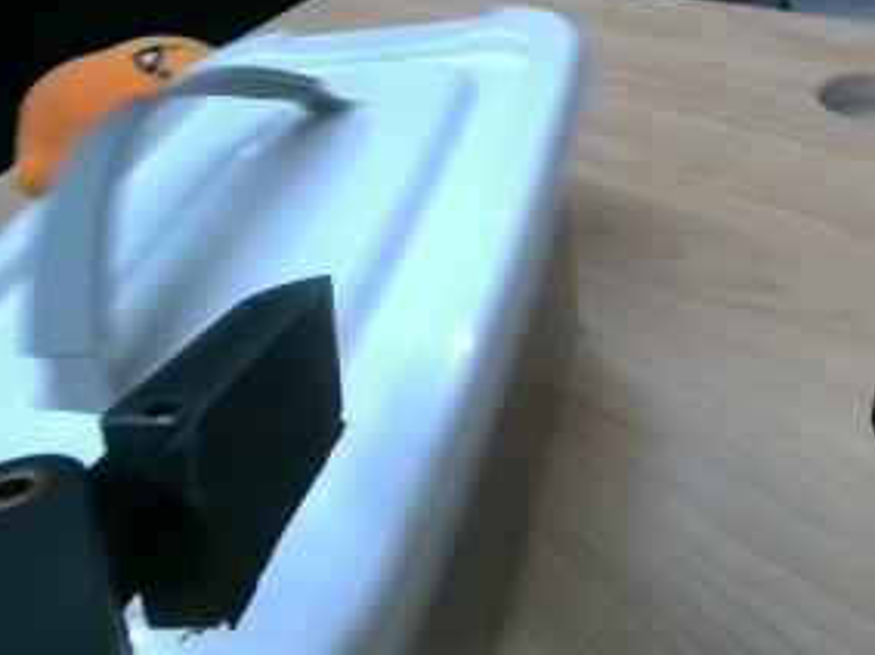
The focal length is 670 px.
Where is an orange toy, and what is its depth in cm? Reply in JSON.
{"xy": [125, 72], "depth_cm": 41.9}
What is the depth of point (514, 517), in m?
0.249
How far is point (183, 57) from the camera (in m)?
0.430
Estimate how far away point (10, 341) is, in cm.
19.3
